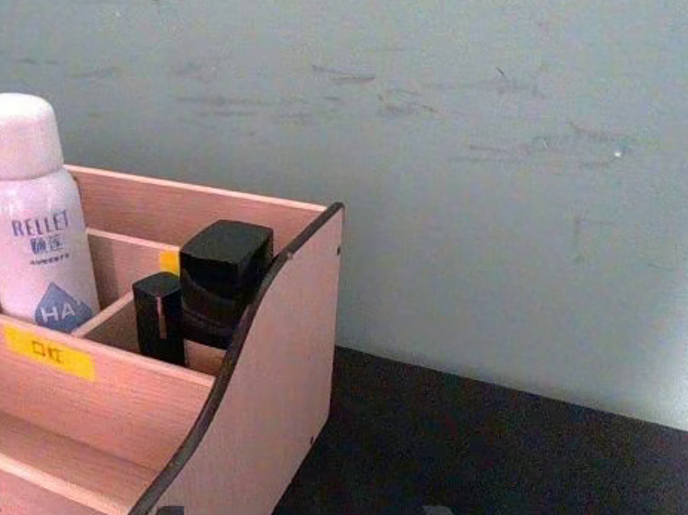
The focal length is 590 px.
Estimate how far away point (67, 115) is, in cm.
44.3
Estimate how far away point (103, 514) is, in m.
0.189
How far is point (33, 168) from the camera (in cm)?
23.5
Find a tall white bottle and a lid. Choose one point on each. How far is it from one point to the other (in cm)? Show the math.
Tall white bottle: at (27, 199), depth ≈ 23.8 cm
Lid: at (9, 125), depth ≈ 22.4 cm
Difference in the image plane ≈ 2.6 cm
Depth difference = 23.8 − 22.4 = 1.4 cm
Straight-line distance = √(difference in the image plane² + depth difference²) = √(2.6² + 1.4²) = 3.0 cm
